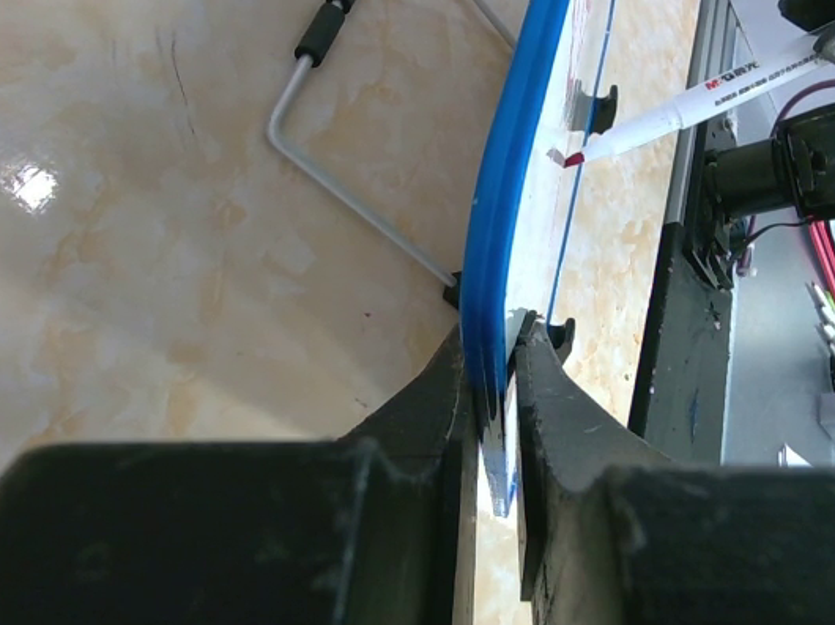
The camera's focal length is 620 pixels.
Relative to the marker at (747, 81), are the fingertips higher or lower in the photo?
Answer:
lower
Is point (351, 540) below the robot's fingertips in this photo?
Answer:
yes
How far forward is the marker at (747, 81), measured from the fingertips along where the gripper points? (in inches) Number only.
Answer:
2.7
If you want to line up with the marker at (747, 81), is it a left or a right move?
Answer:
right
